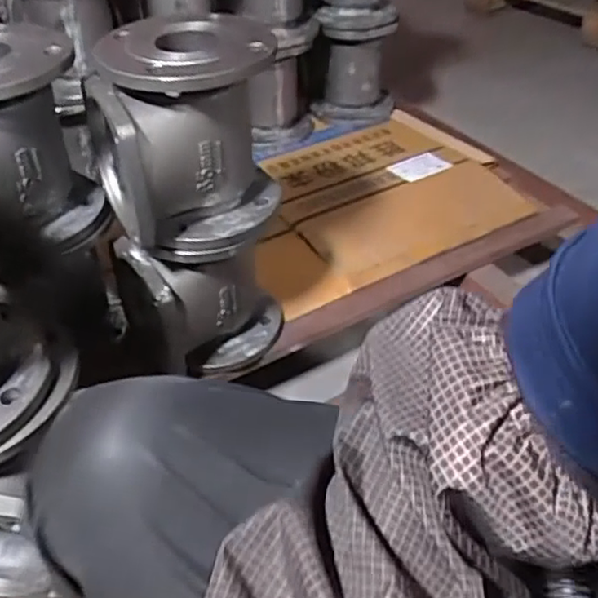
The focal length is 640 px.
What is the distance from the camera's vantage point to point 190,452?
316 mm

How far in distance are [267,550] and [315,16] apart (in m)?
1.164

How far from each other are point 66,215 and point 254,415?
1.561 ft

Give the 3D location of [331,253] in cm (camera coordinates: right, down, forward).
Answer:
(5.0, -7.2, 100.0)

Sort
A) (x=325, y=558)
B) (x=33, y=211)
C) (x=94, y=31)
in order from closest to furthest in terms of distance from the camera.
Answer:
(x=325, y=558), (x=33, y=211), (x=94, y=31)

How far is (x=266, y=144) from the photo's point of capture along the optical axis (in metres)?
1.280

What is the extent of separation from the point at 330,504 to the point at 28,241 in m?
0.547

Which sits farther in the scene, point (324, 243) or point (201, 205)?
point (324, 243)

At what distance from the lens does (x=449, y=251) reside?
101.3 cm

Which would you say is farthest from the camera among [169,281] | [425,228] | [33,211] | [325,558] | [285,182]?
[285,182]

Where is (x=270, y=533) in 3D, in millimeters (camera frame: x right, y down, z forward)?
(-11, 86, 246)

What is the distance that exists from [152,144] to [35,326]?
208 millimetres

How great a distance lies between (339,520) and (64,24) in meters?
0.896

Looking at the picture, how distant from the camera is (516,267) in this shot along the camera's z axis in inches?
45.42

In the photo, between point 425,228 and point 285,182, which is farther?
point 285,182

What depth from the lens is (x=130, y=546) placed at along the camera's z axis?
0.310 metres

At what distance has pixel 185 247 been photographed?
0.692 m

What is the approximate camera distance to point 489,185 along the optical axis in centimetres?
114.2

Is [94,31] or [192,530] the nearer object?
[192,530]

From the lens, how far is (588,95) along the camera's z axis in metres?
1.797

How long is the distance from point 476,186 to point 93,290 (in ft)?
2.300

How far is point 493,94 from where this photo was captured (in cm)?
193.1

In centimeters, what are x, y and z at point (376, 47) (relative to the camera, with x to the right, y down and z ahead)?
(16.1, -52.2, 130.3)
